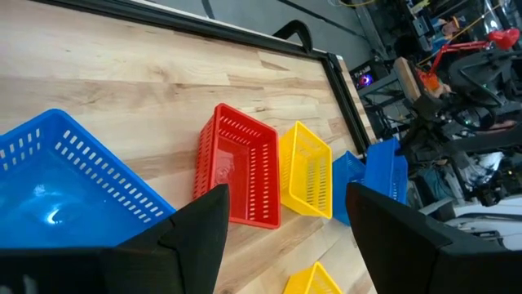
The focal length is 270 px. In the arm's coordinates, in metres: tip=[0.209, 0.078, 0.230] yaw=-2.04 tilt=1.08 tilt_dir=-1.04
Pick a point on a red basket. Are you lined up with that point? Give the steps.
Red basket: pixel (239, 171)
Going straight down, the gripper lands at: (100, 248)
Offset right in the picture ≈ 0.165 m
Offset up in the picture ≈ 0.130 m
Picture right, in the arm's axes = (cos(yaw), sin(yaw)) = (cos(-2.04), sin(-2.04)) = (-0.452, -0.892)
Picture up, in the arm's axes = (-sin(yaw), cos(yaw)) = (0.892, -0.452)
Move = offset right * picture right + offset up * picture up = 0.165 * (-0.452, -0.892) + 0.130 * (0.892, -0.452) = (0.041, -0.206) m
Target = tip + move = (0.209, 0.078) + (0.041, -0.206) = (0.250, -0.128) m
Distance to move = sqrt(0.041^2 + (-0.206)^2) = 0.210 m
Lined up (within 0.02 m)? 0.210 >= 0.02, so no
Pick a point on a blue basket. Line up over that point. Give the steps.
Blue basket: pixel (65, 184)
Going straight down, the gripper lands at: (100, 248)
Offset right in the picture ≈ -0.046 m
Offset up in the picture ≈ 0.056 m
Picture right, in the arm's axes = (cos(yaw), sin(yaw)) = (cos(-2.04), sin(-2.04)) = (-0.452, -0.892)
Picture up, in the arm's axes = (-sin(yaw), cos(yaw)) = (0.892, -0.452)
Move = offset right * picture right + offset up * picture up = -0.046 * (-0.452, -0.892) + 0.056 * (0.892, -0.452) = (0.071, 0.016) m
Target = tip + move = (0.209, 0.078) + (0.071, 0.016) = (0.280, 0.094) m
Distance to move = sqrt(0.071^2 + 0.016^2) = 0.073 m
Lined up before the move (within 0.02 m)? 0.073 >= 0.02, so no
